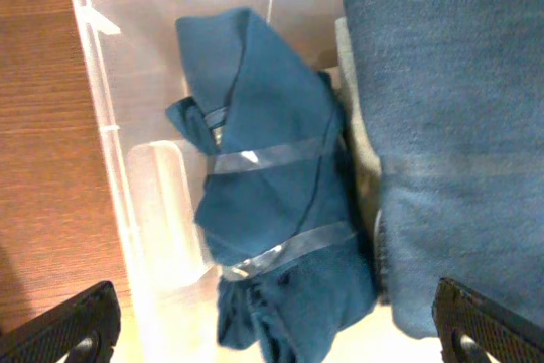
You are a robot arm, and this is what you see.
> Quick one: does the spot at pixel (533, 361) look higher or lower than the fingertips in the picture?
Lower
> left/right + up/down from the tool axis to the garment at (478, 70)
Right: 11.9 cm, up: 4.7 cm
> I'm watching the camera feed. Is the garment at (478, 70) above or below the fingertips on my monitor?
Above
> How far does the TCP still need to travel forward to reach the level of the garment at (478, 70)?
About 13.3 cm
